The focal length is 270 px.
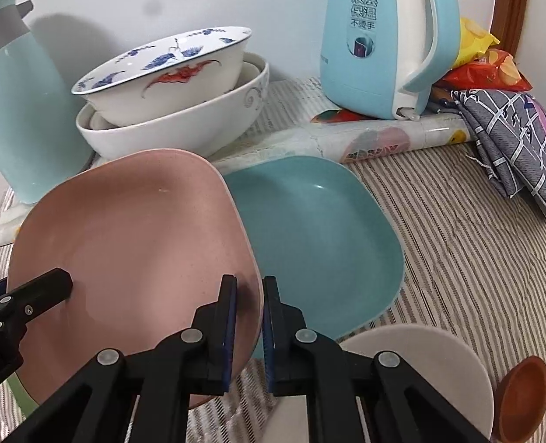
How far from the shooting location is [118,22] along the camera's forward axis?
0.221 m

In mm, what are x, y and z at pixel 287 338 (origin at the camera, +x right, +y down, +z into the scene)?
(5, 37, 80)

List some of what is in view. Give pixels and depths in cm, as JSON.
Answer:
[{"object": "striped cloth", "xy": [474, 267], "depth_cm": 18.5}, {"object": "teal plate", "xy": [313, 241], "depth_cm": 20.0}]

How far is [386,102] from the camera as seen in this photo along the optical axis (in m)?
0.255

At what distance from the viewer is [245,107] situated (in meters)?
0.196

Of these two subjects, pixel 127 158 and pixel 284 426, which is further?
pixel 127 158

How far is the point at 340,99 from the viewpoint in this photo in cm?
29.1

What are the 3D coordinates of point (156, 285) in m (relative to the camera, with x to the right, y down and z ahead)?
(-0.063, 0.035, 0.134)

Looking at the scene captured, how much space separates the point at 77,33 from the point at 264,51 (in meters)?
0.256

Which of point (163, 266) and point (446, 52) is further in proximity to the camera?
point (446, 52)

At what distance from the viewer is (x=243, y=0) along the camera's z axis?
251mm

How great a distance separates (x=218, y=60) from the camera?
6.73 inches

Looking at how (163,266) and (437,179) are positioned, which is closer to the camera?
(163,266)

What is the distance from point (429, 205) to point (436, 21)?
0.166 metres

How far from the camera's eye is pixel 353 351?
0.110m

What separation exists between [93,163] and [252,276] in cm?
27.4

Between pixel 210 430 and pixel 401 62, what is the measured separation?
13.68 inches

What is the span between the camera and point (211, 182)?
0.139 metres
